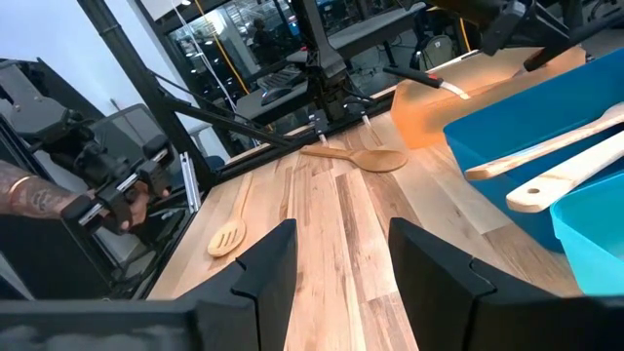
| sideways and up-down gripper shift to the blue tray at x=564, y=102 | 11 inches to the right / 0 inches up |
| left or right from the gripper to the wooden spoon at x=544, y=189 | right |
| fingertip approach offset of the wooden spoon at x=544, y=189 | 4 inches |
